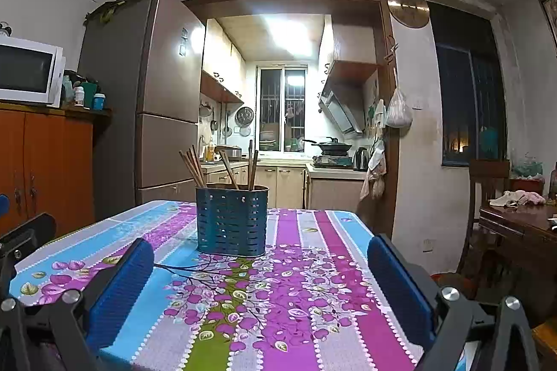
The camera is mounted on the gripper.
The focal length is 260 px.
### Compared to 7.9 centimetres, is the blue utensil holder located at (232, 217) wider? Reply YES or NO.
YES.

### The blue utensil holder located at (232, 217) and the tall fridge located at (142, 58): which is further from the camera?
The tall fridge.

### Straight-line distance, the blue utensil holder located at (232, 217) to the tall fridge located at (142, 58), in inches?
Approximately 39.1 inches.

